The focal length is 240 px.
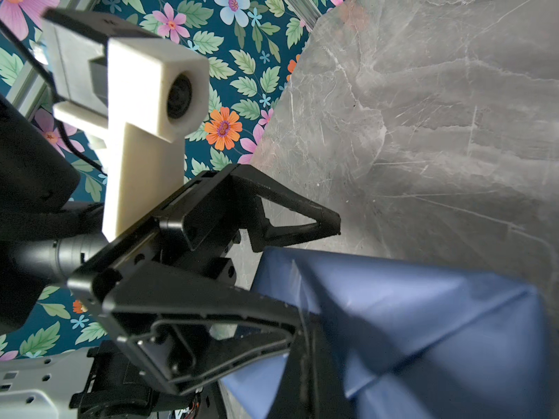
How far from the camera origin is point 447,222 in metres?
0.188

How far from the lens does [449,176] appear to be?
19.9 centimetres

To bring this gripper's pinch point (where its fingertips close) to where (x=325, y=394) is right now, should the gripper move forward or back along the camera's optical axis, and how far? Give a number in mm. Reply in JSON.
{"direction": "back", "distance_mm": 34}

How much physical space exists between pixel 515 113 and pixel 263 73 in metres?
0.601

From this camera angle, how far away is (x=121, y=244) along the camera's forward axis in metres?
0.122

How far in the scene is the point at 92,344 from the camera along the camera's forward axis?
62.8 centimetres

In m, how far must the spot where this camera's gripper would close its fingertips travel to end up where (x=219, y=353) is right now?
0.051

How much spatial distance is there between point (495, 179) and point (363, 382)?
187 mm

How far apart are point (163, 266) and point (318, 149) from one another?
0.318 meters

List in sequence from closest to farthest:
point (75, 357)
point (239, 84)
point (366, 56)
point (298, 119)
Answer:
point (75, 357), point (366, 56), point (298, 119), point (239, 84)

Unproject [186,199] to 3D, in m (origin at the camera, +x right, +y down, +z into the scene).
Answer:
(-0.054, -0.006, 0.146)

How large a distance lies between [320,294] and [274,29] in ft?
2.353

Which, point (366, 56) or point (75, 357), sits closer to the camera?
point (75, 357)

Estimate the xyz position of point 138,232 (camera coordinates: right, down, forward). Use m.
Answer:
(-0.070, 0.010, 0.129)

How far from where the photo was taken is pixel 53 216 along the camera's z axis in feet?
0.526

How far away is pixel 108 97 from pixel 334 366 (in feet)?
0.387

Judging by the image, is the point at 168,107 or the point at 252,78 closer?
the point at 168,107

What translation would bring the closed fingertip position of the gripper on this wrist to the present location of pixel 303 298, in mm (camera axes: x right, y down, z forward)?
(1, -7, 22)

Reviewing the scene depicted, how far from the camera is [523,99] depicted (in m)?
0.169

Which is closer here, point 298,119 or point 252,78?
point 298,119

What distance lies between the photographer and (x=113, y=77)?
89mm

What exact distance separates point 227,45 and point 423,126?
546 mm

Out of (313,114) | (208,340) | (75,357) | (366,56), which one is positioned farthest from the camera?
(313,114)

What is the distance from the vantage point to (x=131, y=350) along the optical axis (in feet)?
0.378

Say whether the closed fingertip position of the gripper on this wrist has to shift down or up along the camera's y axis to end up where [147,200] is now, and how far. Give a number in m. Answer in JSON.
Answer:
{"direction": "up", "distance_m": 0.053}

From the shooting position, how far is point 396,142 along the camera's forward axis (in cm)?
25.9

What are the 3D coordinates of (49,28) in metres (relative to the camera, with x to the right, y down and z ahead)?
(-0.074, -0.055, 0.085)
